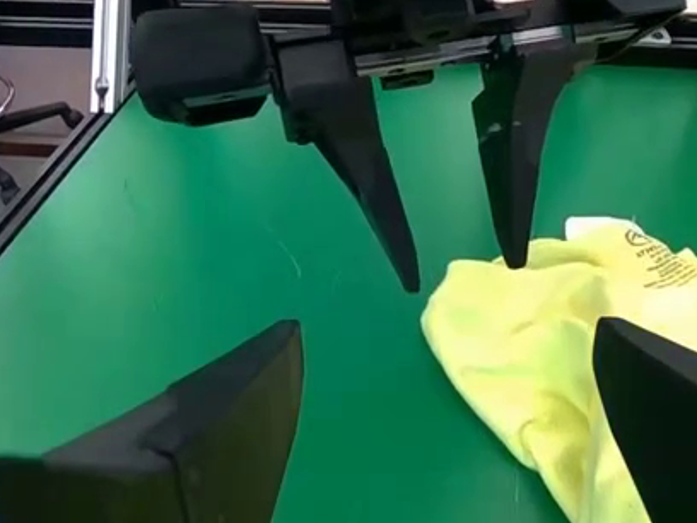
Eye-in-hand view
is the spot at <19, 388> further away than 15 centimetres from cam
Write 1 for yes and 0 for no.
1
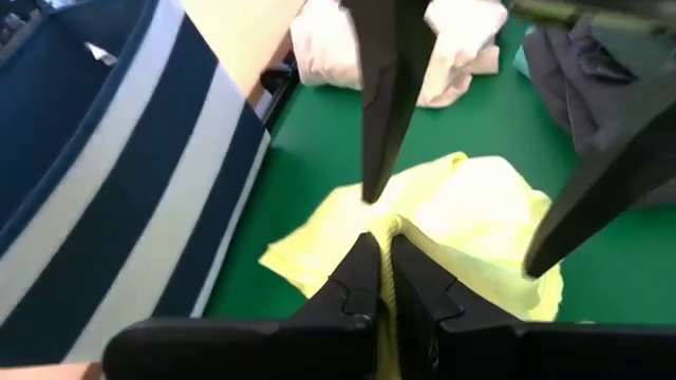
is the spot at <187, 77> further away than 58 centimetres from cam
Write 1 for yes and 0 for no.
0
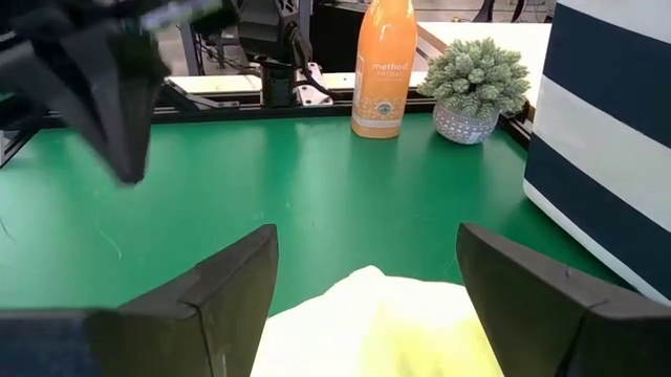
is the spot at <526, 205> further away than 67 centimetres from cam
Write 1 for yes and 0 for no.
0
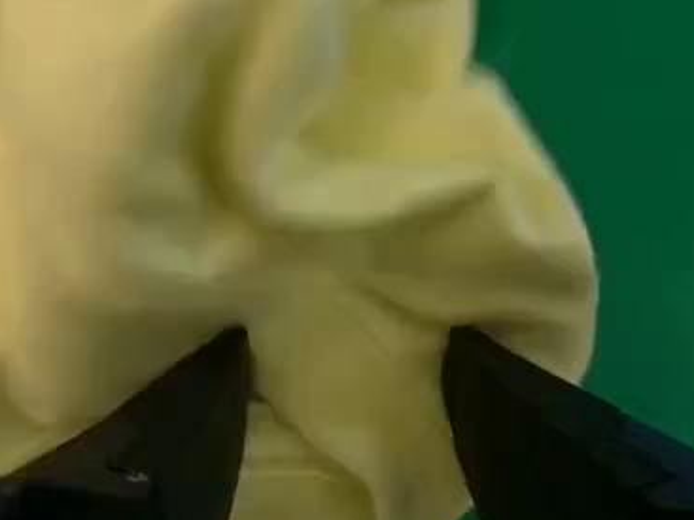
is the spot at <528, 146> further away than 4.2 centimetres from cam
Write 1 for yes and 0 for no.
1
